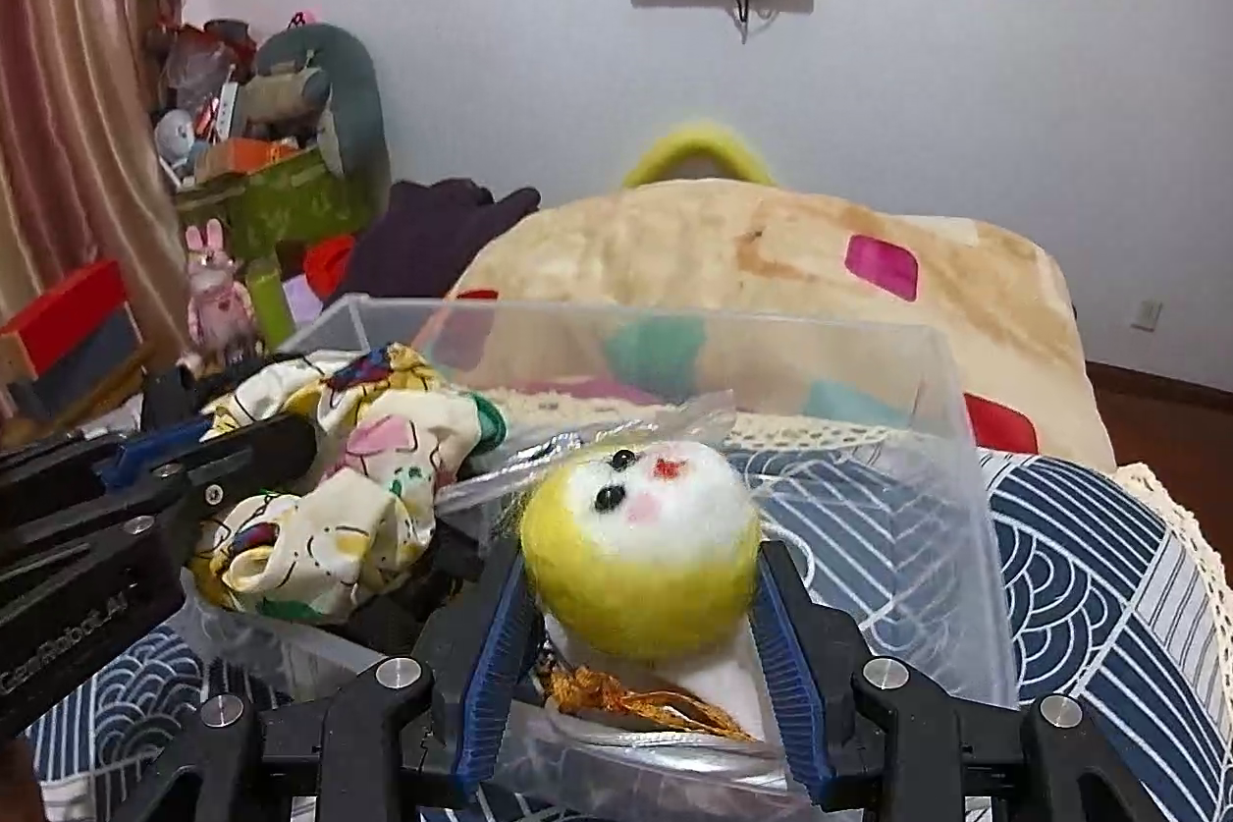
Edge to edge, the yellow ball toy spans 4.3cm.
